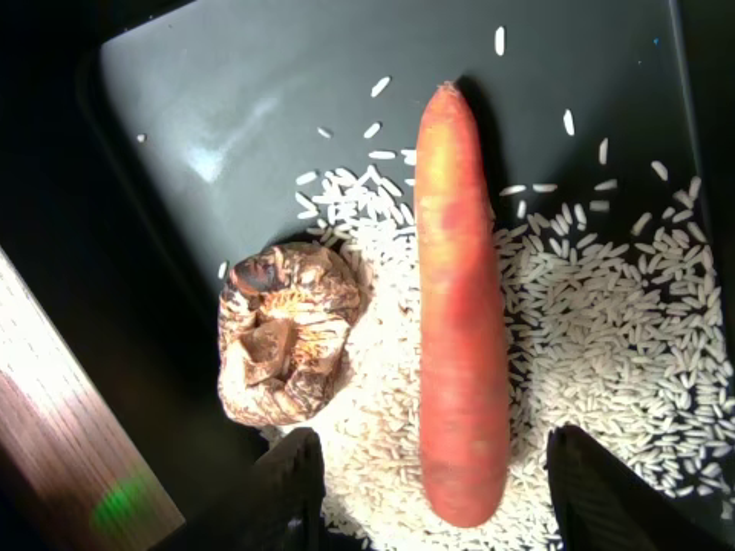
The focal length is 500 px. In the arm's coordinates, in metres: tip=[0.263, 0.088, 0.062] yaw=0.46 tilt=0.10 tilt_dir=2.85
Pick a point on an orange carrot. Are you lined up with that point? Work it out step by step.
Orange carrot: at (461, 305)
Spot straight below the gripper: (445, 326)
Error right in the image ≈ 0.004 m
Error up in the image ≈ 0.007 m
Image right, in the arm's axes = (cos(yaw), sin(yaw)) = (cos(0.46), sin(0.46)) = (0.896, 0.444)
Image up, in the arm's axes = (-sin(yaw), cos(yaw)) = (-0.444, 0.896)
Move = error right × image right + error up × image up = 0.004 × (0.896, 0.444) + 0.007 × (-0.444, 0.896) = (0.000, 0.008) m
Goal = tip + move = (0.263, 0.088) + (0.000, 0.008) = (0.263, 0.096) m
Length of the move = √(0.000² + 0.008²) = 0.008 m
Lined up (within 0.02 m)? 0.008 < 0.02, so yes
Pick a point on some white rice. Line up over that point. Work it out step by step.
White rice: at (602, 352)
Spot straight below the gripper: (445, 326)
Error right in the image ≈ 0.051 m
Error up in the image ≈ -0.017 m
Image right, in the arm's axes = (cos(yaw), sin(yaw)) = (cos(0.46), sin(0.46)) = (0.896, 0.444)
Image up, in the arm's axes = (-sin(yaw), cos(yaw)) = (-0.444, 0.896)
Move = error right × image right + error up × image up = 0.051 × (0.896, 0.444) + (-0.017) × (-0.444, 0.896) = (0.053, 0.007) m
Goal = tip + move = (0.263, 0.088) + (0.053, 0.007) = (0.316, 0.095) m
Length of the move = √(0.053² + 0.007²) = 0.053 m
Lined up before the move (within 0.02 m)? 0.053 ≥ 0.02, so no
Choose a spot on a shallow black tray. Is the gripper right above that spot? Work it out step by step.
Shallow black tray: at (247, 92)
Spot straight below the gripper: (445, 326)
Error right in the image ≈ -0.059 m
Error up in the image ≈ 0.062 m
Image right, in the arm's axes = (cos(yaw), sin(yaw)) = (cos(0.46), sin(0.46)) = (0.896, 0.444)
Image up, in the arm's axes = (-sin(yaw), cos(yaw)) = (-0.444, 0.896)
Move = error right × image right + error up × image up = -0.059 × (0.896, 0.444) + 0.062 × (-0.444, 0.896) = (-0.080, 0.029) m
Goal = tip + move = (0.263, 0.088) + (-0.080, 0.029) = (0.183, 0.117) m
Length of the move = √((-0.080)² + 0.029²) = 0.085 m
Lined up (within 0.02 m)? 0.085 ≥ 0.02, so no
